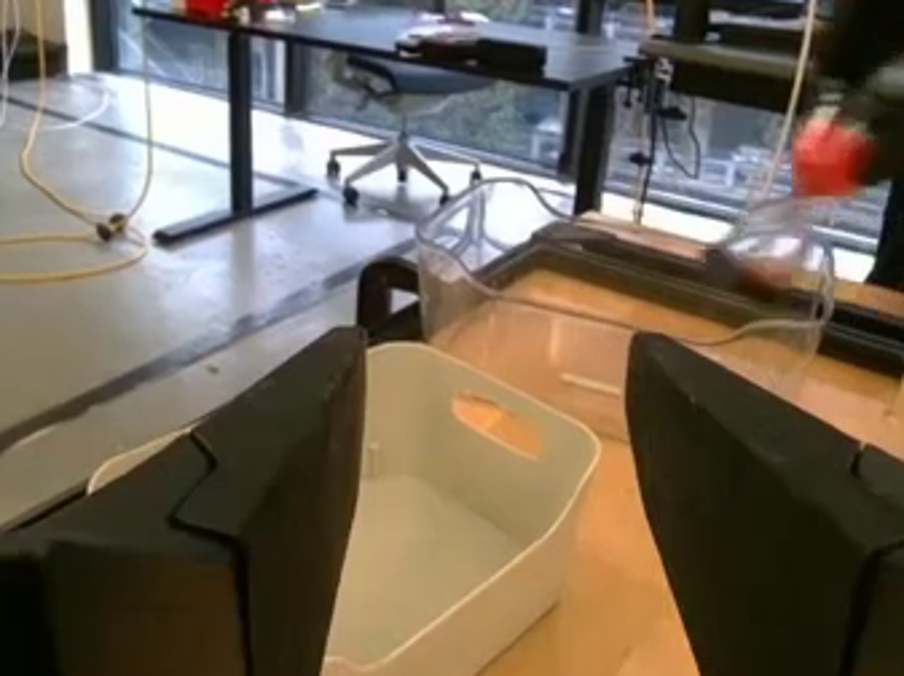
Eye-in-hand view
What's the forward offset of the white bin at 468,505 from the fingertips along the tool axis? 11.4 inches.
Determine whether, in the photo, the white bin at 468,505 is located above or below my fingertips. Below.
